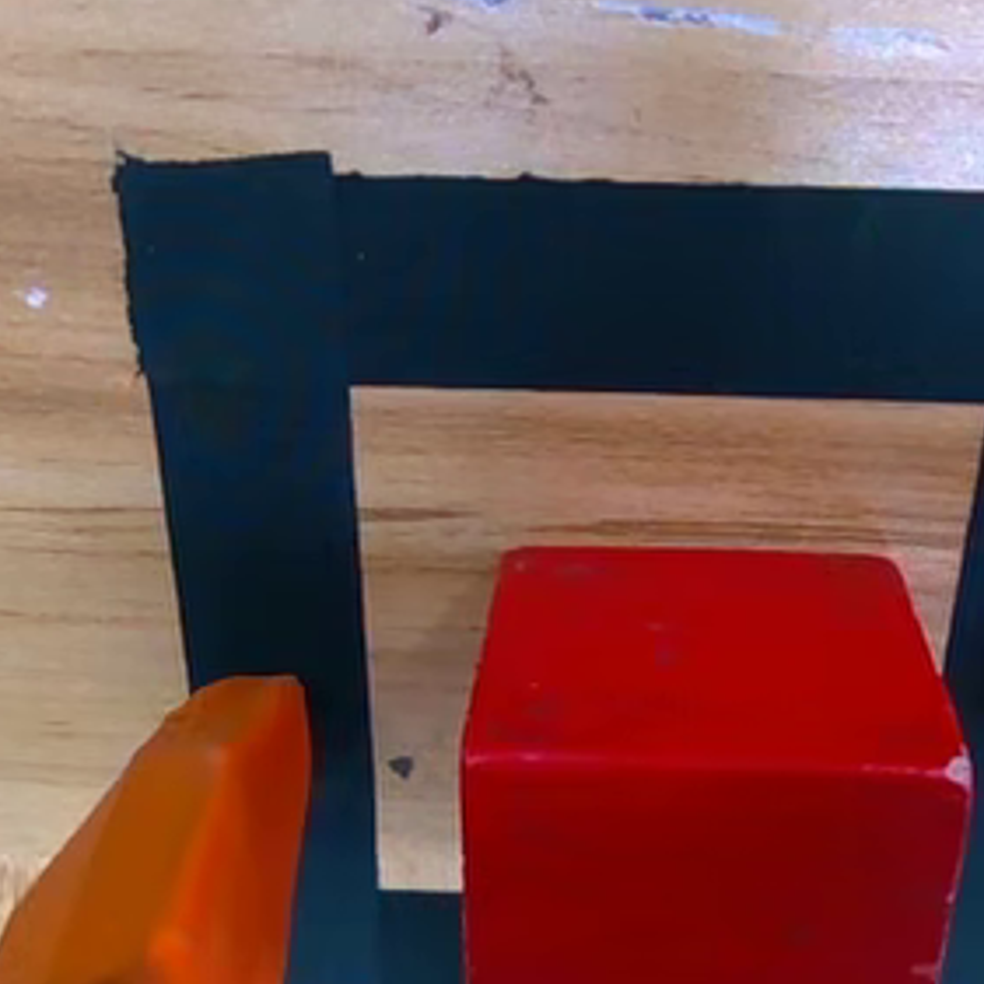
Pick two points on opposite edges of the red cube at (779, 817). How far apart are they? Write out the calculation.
True size ≈ 3.9 cm
Edge pixels: (463, 817), (964, 817)
Apparent size = 964 - 463 = 501 px
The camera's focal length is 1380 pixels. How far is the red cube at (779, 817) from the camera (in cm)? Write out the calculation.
Depth = focal length · true size / apparent size = 1380 · 3.9 / 501 = 10.7 cm
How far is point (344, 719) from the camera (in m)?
0.154
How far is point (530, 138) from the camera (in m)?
0.123
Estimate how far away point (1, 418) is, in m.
0.138
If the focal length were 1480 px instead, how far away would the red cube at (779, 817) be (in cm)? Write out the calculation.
Depth = focal length · true size / apparent size = 1480 · 3.9 / 501 = 11.5 cm
